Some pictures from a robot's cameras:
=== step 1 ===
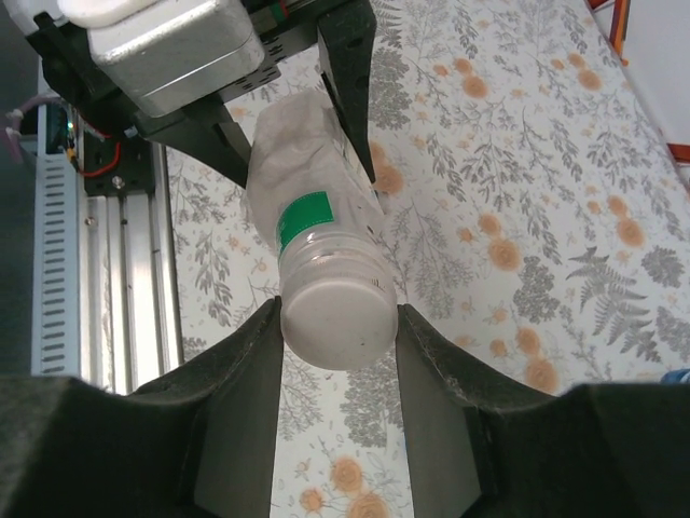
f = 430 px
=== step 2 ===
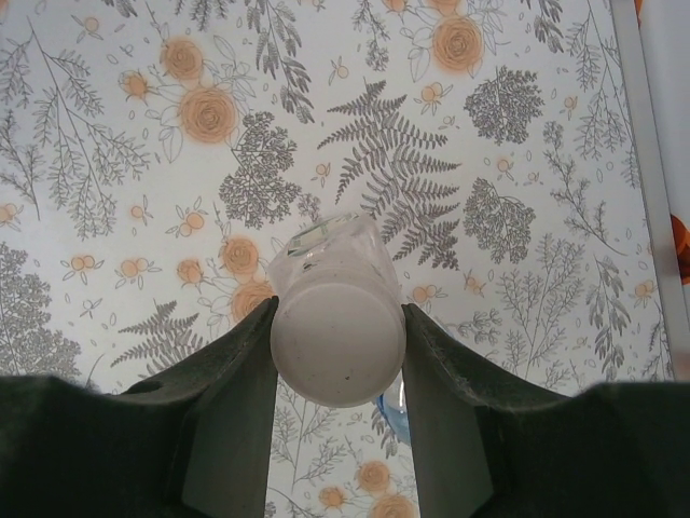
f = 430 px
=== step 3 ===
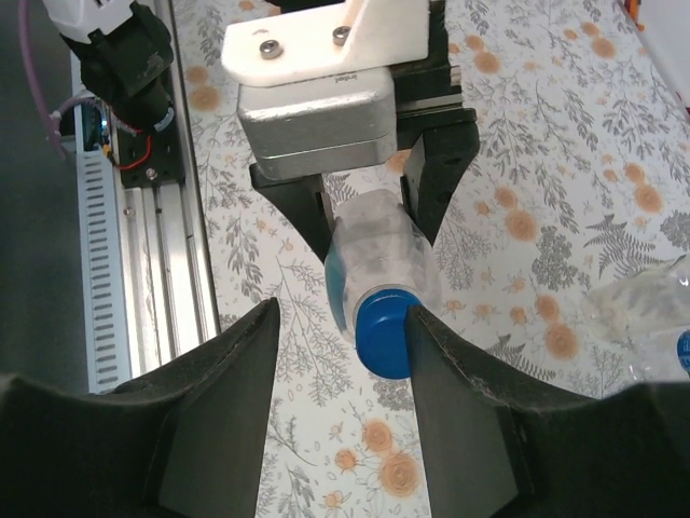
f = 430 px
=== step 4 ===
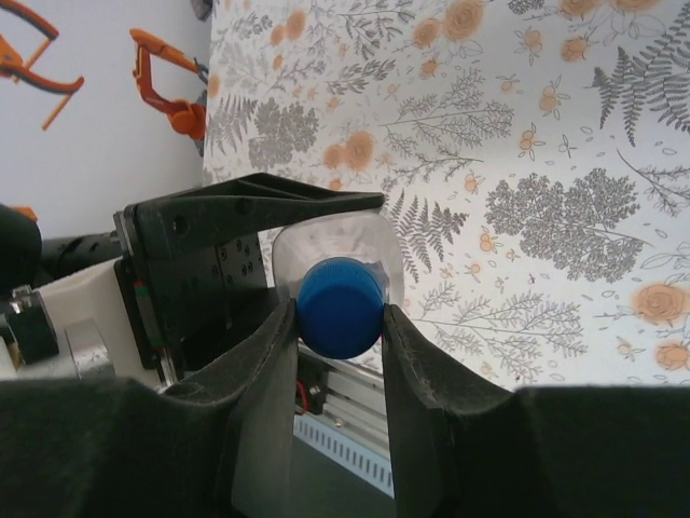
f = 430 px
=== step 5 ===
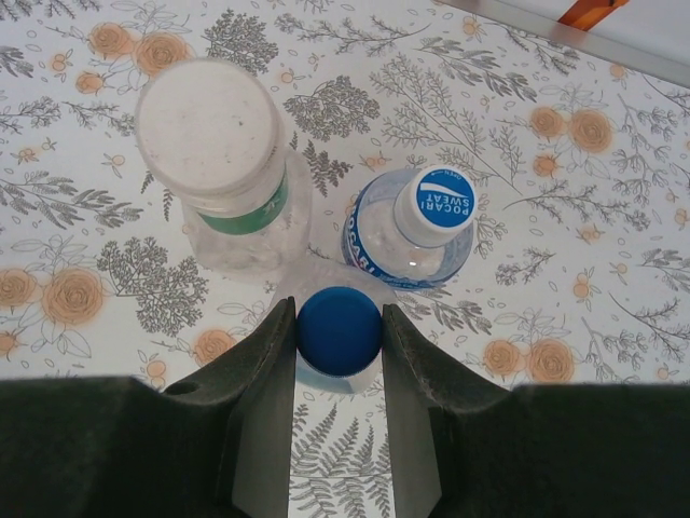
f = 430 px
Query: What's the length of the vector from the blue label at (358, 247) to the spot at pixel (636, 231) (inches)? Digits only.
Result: 11.1
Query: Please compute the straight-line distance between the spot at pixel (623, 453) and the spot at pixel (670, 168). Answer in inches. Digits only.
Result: 17.3
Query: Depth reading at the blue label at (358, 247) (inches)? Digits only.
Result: 8.2
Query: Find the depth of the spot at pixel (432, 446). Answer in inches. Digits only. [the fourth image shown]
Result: 1.2
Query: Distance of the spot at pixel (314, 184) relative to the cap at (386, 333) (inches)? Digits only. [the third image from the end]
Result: 2.9
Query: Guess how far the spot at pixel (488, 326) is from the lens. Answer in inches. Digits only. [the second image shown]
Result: 13.8
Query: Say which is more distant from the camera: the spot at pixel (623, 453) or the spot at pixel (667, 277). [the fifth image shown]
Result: spot at pixel (667, 277)
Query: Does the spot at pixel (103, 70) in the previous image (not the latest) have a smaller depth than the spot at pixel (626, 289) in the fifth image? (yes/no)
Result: No
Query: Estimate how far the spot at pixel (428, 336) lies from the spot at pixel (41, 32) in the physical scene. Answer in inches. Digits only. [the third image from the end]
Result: 27.4
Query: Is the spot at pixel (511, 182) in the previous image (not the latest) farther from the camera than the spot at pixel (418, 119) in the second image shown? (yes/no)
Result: Yes
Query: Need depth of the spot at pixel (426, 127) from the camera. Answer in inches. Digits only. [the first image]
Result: 22.5
